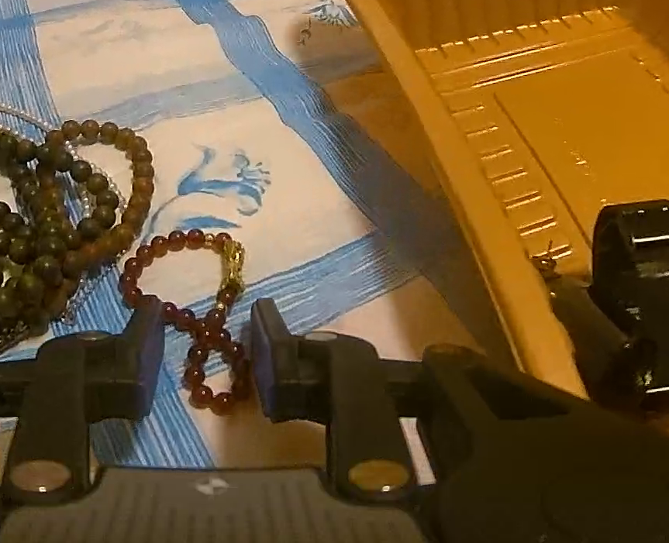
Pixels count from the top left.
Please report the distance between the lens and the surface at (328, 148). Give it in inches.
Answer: 9.0
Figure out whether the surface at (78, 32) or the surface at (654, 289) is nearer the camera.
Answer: surface at (654, 289)
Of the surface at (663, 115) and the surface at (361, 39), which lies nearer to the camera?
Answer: surface at (663, 115)
